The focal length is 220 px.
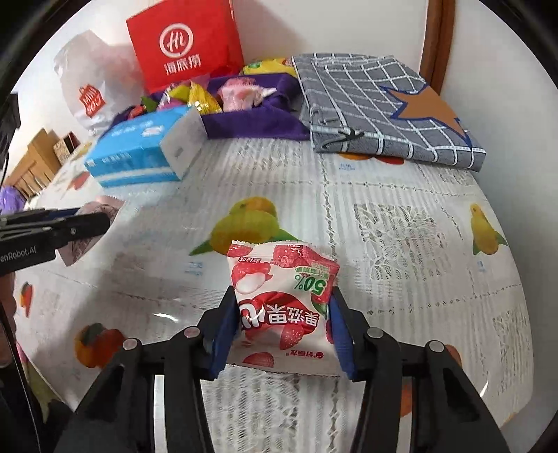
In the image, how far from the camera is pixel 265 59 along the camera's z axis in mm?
363

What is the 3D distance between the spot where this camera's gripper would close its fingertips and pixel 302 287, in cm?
3.1

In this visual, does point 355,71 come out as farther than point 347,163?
Yes

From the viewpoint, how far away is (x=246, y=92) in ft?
0.773

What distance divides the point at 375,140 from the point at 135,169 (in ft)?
0.867

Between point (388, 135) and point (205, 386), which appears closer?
point (205, 386)

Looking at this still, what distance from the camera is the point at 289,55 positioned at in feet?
1.272

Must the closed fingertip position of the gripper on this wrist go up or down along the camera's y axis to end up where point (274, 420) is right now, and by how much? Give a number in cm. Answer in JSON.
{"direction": "down", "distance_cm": 7.2}

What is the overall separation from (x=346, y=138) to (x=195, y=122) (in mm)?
174

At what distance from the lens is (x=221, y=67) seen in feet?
1.074

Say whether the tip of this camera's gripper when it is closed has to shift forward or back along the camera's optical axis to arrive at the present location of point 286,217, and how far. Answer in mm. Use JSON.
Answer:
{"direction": "forward", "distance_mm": 44}

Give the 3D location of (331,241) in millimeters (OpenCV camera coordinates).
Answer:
(36, 4, 157)

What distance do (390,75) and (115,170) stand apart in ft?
1.583

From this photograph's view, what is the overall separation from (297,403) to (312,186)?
0.173m

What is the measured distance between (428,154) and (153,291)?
0.308 meters

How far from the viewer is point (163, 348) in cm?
6.8

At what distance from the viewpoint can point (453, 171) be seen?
0.684 feet

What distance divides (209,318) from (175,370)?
0.110 ft

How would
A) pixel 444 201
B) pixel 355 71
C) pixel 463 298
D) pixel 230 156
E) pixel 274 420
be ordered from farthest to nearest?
1. pixel 355 71
2. pixel 230 156
3. pixel 444 201
4. pixel 463 298
5. pixel 274 420

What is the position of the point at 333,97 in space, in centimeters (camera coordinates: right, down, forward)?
(6.6, -18.3, 23.5)

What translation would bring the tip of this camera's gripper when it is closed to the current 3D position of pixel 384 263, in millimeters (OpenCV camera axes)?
(72, -17, 14)

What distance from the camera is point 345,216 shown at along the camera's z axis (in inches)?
6.70

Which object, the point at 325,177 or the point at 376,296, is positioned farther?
the point at 325,177

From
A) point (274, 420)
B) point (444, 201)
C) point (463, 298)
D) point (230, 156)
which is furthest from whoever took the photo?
point (230, 156)

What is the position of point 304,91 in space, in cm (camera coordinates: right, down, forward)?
(2.7, -18.6, 22.9)

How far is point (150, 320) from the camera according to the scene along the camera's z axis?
0.125 metres

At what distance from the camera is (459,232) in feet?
0.505
